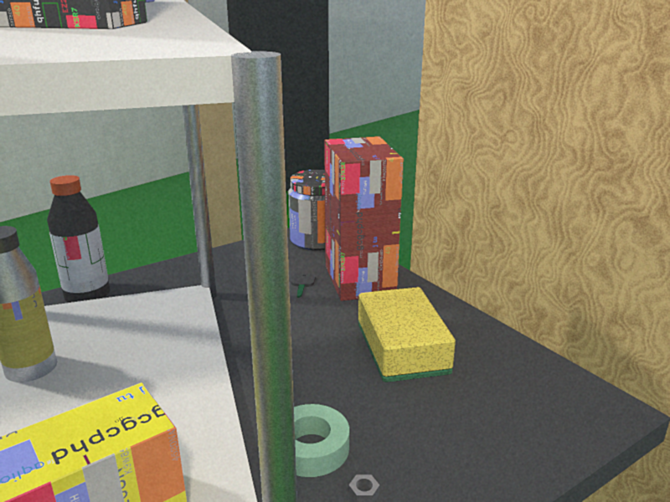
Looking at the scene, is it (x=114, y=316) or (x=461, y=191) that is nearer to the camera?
(x=114, y=316)

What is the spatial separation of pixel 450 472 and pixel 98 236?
460 mm

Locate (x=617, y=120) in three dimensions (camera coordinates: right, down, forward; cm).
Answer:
(32.9, -15.2, 71.0)

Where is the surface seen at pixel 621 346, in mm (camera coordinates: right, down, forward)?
(366, 123, 781)

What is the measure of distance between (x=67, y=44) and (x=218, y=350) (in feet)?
1.304

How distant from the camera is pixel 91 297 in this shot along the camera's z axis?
2.298ft

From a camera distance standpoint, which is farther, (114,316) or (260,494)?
(114,316)

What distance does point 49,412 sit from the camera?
508mm

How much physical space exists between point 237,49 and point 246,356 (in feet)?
1.409

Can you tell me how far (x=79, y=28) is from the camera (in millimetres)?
289

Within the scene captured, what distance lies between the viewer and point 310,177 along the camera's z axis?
0.816 m

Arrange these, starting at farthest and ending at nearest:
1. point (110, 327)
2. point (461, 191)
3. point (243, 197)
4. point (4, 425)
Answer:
point (461, 191) > point (110, 327) > point (4, 425) > point (243, 197)

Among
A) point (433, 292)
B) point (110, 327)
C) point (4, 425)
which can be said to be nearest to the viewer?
point (4, 425)

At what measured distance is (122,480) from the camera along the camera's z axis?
0.368m

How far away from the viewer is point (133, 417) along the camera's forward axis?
38.8cm

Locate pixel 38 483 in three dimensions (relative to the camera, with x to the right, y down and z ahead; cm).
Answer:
(-16.4, 12.9, 33.8)

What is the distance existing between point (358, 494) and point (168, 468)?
0.136m

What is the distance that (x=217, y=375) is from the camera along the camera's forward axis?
553mm

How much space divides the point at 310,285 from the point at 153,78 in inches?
21.53

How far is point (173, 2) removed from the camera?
0.497 metres

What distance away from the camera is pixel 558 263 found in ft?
2.723

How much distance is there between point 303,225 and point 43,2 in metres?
0.541
